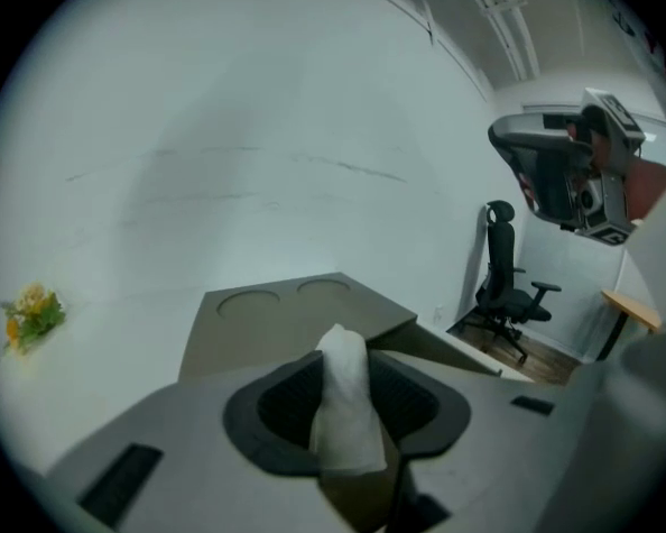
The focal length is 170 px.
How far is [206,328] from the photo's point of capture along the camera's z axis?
5.88 inches

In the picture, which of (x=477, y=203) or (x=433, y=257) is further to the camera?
(x=477, y=203)

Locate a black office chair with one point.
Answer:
[506, 283]

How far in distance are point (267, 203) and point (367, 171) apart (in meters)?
0.299

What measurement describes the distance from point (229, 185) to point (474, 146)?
134.8 cm

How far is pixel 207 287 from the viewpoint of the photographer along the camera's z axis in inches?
13.35

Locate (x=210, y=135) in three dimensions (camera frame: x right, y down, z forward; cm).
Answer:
(-25.7, -27.1, 25.8)

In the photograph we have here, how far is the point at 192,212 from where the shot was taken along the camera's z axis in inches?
11.33

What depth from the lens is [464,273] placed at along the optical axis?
3.406 ft

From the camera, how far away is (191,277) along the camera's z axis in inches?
12.41

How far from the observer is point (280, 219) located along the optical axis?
38.4cm

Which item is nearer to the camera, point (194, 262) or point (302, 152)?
point (194, 262)

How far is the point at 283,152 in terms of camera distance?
1.119 feet

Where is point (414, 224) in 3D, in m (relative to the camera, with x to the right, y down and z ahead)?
(0.319, -0.166, 0.616)

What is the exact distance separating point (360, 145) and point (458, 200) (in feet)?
2.238

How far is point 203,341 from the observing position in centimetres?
13.0

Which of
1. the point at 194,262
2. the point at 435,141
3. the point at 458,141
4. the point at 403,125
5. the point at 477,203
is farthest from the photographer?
the point at 477,203

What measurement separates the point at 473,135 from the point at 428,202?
76.0 cm
